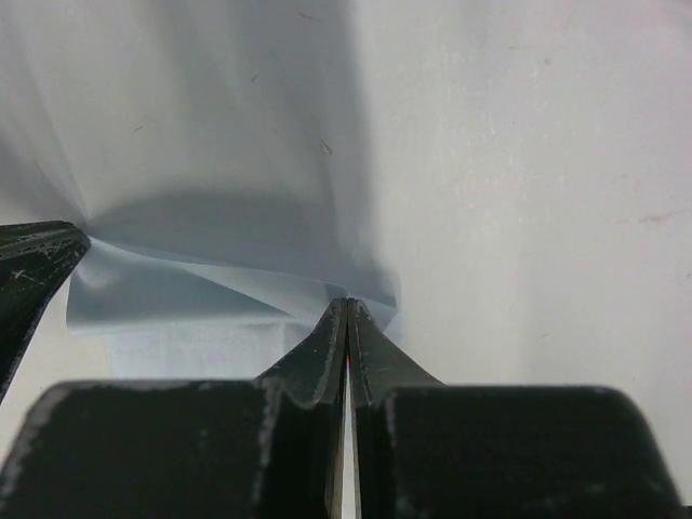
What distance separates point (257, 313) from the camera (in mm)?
186

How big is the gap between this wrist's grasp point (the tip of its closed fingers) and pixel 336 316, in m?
0.02

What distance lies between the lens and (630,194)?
151mm

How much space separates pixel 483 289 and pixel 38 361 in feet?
0.71

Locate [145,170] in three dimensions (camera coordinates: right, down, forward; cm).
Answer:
(-7.9, -3.6, 16.2)

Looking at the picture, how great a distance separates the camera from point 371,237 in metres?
0.17

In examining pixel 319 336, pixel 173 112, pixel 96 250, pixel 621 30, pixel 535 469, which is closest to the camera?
pixel 535 469

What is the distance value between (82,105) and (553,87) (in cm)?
16.7

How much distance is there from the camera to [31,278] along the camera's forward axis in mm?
150

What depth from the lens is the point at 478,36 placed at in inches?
5.33

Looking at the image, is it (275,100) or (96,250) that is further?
(96,250)

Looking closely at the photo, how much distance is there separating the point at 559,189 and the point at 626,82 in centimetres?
3.9

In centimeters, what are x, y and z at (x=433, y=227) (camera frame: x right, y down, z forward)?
(3.2, -1.3, 16.3)

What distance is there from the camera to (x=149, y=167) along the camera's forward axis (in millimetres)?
162

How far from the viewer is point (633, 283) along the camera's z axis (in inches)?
6.50

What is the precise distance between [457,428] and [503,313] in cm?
15.4

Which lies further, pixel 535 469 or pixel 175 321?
pixel 175 321

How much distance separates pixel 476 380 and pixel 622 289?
71 millimetres

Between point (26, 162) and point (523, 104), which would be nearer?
point (523, 104)

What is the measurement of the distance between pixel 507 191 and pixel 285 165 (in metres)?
0.08

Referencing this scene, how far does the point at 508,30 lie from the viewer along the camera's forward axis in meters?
0.13

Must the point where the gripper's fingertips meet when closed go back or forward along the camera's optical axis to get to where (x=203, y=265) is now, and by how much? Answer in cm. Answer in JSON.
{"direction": "forward", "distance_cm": 2.9}

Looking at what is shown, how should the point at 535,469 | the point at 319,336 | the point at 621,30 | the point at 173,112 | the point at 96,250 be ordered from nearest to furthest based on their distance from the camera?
the point at 535,469, the point at 319,336, the point at 621,30, the point at 173,112, the point at 96,250

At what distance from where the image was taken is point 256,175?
0.16 metres

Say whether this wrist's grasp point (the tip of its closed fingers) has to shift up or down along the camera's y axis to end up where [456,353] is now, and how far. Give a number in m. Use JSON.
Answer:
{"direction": "down", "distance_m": 0.023}

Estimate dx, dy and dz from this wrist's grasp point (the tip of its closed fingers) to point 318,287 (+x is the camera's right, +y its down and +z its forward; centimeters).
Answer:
(-1.2, -0.7, 2.8)

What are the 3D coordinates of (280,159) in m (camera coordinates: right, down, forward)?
(-0.026, -0.038, 0.157)
